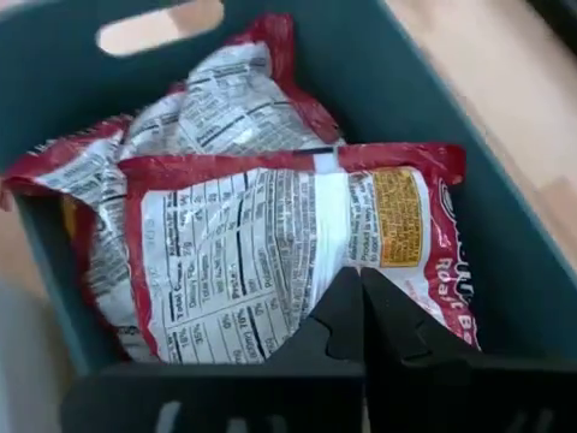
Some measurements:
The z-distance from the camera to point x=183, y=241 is 5.1in.
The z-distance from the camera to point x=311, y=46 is 6.9in.
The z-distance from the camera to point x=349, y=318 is 3.0in.
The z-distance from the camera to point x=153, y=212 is 5.3in.
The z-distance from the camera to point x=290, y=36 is 6.7in.
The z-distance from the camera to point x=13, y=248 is 6.7in.
